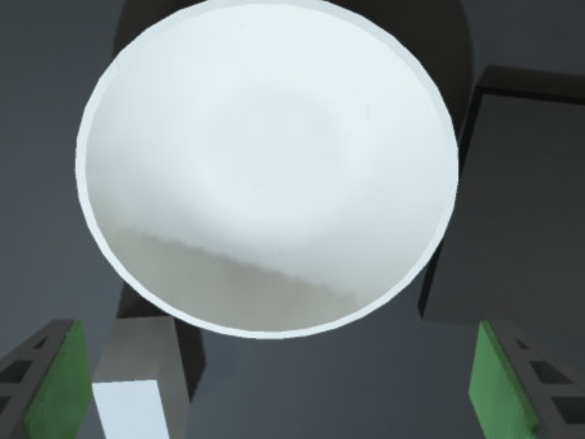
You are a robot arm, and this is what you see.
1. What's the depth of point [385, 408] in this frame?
approx. 28.3 cm
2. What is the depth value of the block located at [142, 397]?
approx. 22.8 cm
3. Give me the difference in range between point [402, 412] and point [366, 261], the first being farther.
approx. 6.1 cm
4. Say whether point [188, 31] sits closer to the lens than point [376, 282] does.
yes
